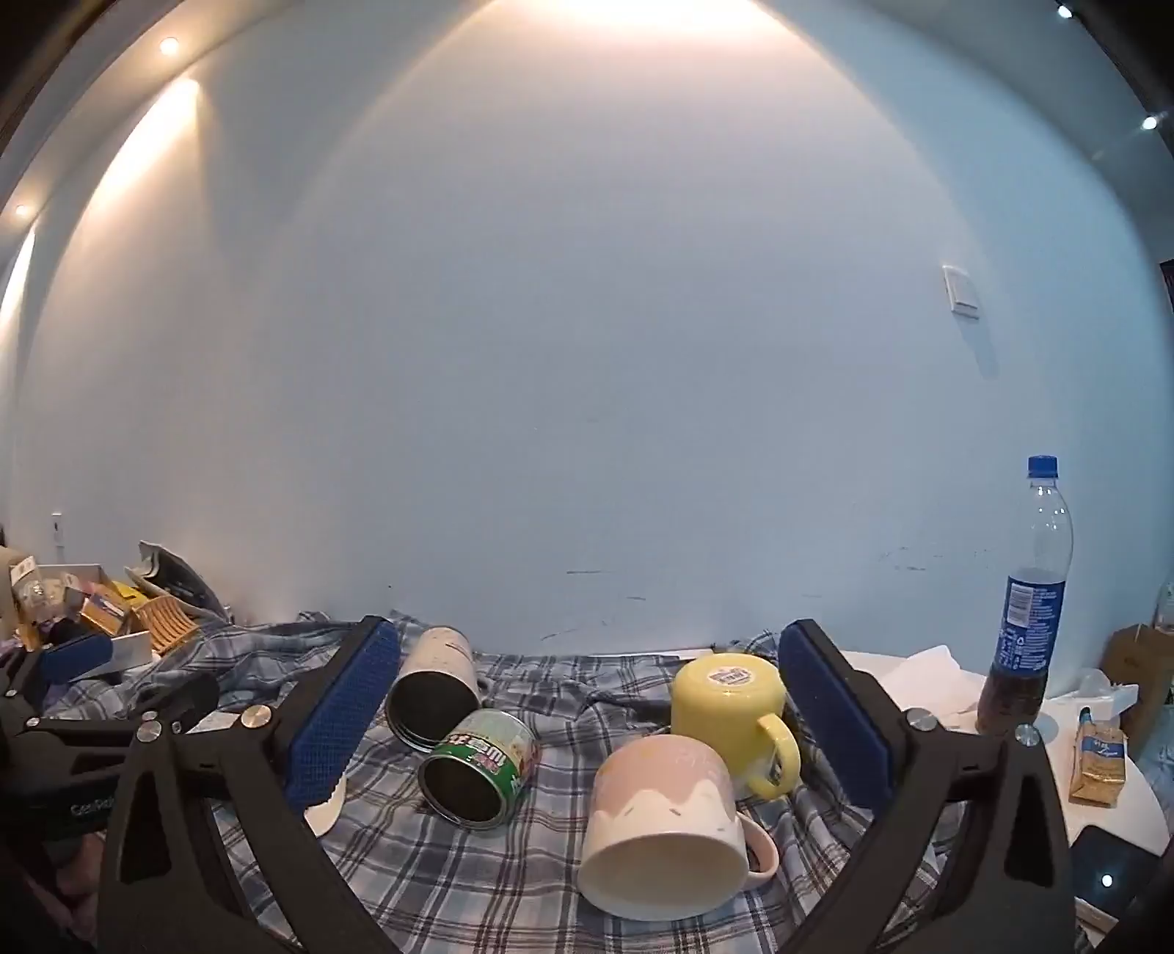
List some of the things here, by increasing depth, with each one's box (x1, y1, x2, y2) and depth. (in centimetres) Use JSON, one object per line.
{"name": "pink and white mug", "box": [577, 735, 779, 921], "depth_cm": 14.8}
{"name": "green tin can", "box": [418, 709, 539, 829], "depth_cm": 24.3}
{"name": "yellow mug", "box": [671, 653, 801, 800], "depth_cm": 25.5}
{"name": "white tissue", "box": [878, 645, 983, 721], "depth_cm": 34.6}

